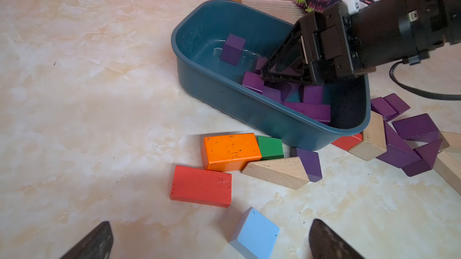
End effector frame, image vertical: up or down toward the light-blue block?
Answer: down
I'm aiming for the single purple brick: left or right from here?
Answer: right
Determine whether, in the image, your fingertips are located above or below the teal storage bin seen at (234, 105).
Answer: below
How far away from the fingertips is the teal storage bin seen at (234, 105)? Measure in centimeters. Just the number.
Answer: 15.6
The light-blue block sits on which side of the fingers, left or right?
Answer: right
